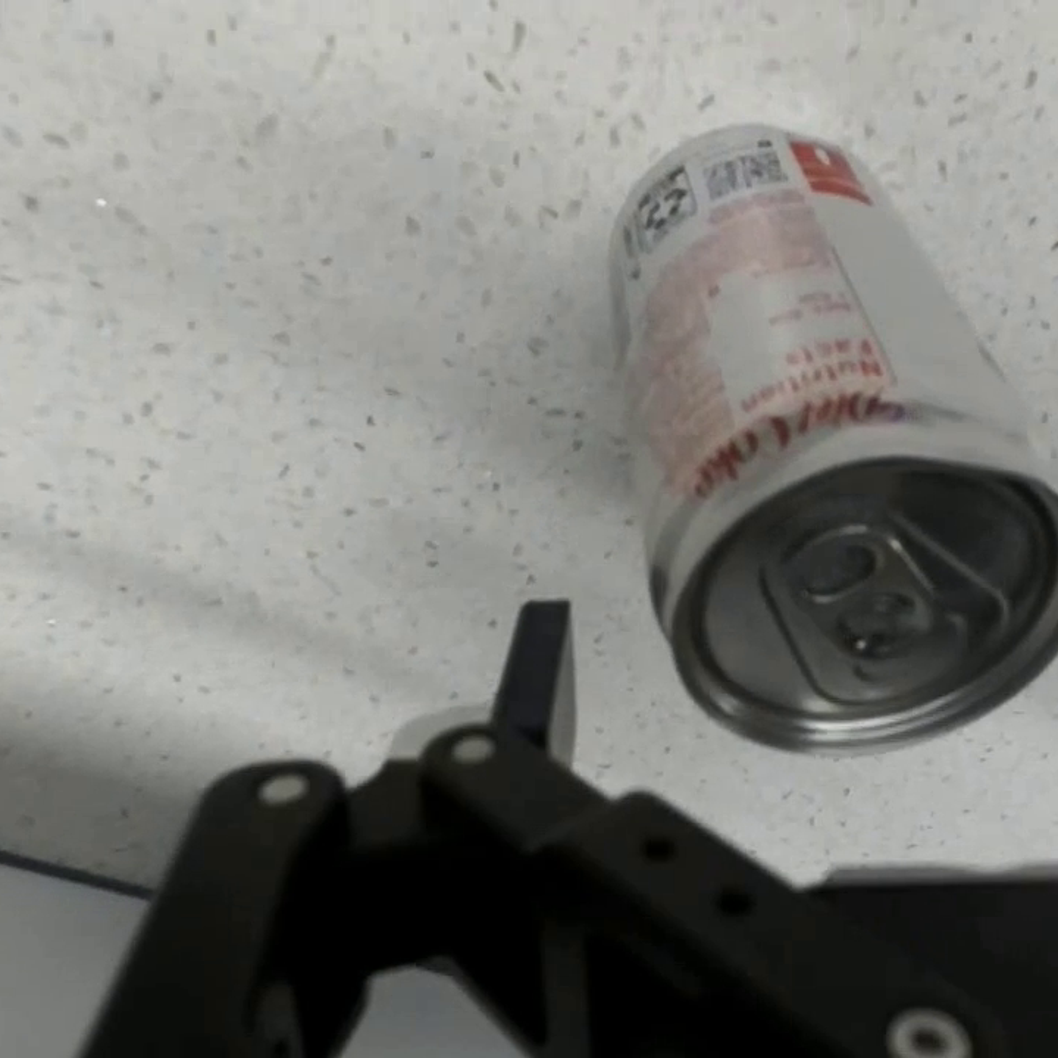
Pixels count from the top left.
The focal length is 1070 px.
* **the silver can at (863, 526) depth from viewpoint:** 5.0 in
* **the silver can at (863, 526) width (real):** 2.0 in
